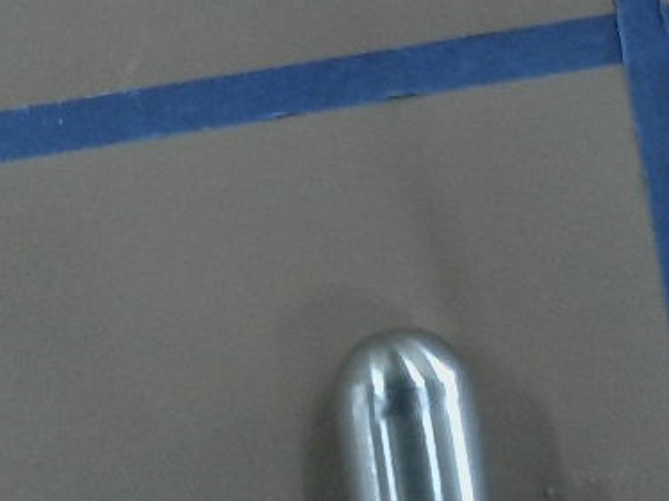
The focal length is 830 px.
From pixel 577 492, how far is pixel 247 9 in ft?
0.365

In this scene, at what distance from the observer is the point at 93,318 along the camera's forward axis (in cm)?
16.2

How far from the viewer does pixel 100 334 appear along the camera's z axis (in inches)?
6.39

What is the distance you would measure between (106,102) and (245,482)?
3.03 inches

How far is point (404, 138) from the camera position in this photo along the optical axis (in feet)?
0.516

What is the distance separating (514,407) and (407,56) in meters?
0.070

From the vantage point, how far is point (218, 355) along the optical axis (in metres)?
0.161

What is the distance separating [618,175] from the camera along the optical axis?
0.506 ft

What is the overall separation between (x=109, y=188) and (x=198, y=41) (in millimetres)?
33

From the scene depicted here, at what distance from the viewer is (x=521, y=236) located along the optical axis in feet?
0.511

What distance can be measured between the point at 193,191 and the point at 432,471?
69mm

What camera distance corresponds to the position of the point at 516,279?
15.6 centimetres

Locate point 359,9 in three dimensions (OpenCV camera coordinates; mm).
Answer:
(5, -46, 158)

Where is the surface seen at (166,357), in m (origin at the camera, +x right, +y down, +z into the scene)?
(-0.032, 0.020, 0.161)

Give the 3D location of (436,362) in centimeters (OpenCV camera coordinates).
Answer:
(1.9, 2.1, 15.4)

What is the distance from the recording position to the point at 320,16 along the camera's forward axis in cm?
15.8

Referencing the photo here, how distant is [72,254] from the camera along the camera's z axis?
16.2cm

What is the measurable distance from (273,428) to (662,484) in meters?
0.074
